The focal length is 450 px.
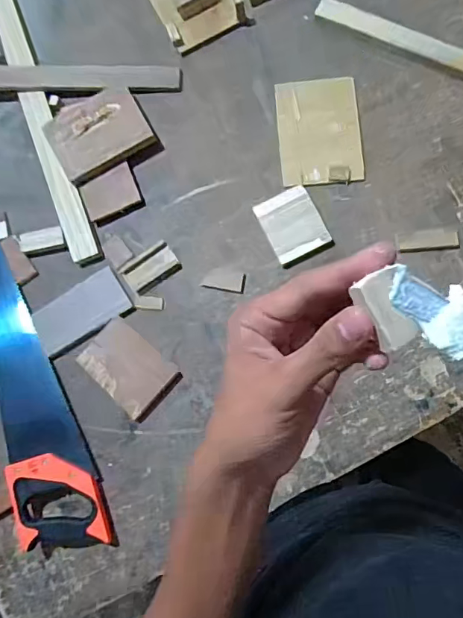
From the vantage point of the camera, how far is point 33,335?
0.71 meters

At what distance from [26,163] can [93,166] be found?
126mm

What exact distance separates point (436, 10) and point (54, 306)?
79.0 cm

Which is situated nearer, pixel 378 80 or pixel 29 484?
pixel 29 484

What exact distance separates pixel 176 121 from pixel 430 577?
0.70m

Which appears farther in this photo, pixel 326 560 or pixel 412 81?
pixel 412 81

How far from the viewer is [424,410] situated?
621mm

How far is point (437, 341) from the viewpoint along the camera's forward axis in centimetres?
18.2

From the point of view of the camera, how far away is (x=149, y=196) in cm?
72.4

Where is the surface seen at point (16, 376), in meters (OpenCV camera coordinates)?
(-0.322, 0.103, 0.691)

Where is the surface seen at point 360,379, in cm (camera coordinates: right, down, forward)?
(19.2, 10.5, 64.2)

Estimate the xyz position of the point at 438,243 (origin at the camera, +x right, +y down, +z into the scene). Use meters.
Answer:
(0.308, -0.097, 0.651)

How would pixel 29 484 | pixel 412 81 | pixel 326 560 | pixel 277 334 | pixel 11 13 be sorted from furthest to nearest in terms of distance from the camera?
pixel 11 13 → pixel 412 81 → pixel 29 484 → pixel 326 560 → pixel 277 334

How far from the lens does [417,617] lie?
25.9 cm

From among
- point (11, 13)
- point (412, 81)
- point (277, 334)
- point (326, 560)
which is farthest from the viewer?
point (11, 13)

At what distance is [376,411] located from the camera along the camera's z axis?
632 millimetres

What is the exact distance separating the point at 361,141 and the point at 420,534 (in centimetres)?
57.3

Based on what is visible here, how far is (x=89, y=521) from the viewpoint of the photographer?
632 mm

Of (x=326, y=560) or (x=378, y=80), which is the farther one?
(x=378, y=80)

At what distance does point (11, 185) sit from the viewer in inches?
29.89

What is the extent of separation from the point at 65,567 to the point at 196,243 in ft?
1.72

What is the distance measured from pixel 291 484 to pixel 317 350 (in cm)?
47.2

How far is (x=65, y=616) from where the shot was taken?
655 millimetres
